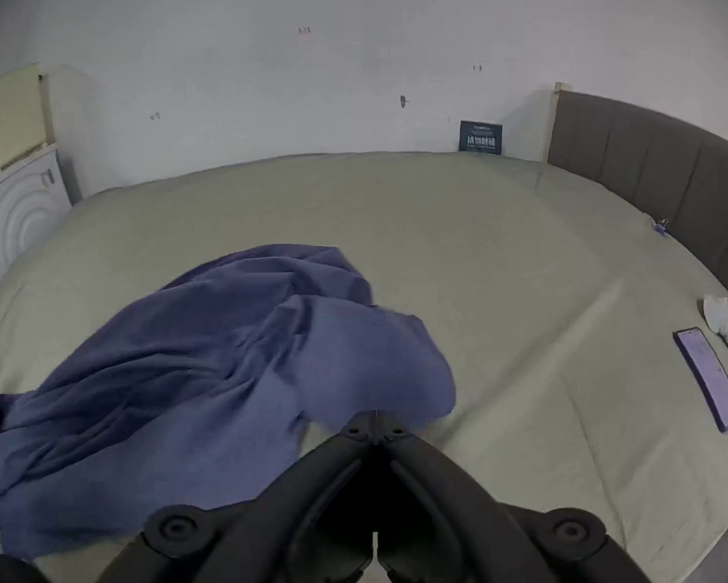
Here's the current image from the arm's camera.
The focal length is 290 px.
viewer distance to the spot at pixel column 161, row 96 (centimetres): 75
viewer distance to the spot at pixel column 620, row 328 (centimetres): 24
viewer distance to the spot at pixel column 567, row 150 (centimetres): 74
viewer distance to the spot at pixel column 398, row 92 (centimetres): 83
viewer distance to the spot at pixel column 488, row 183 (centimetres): 62
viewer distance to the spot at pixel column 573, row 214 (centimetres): 47
